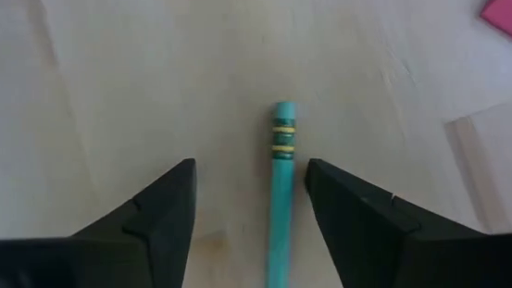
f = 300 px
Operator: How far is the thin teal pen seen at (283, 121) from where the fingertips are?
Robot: Approx. 0.8 in
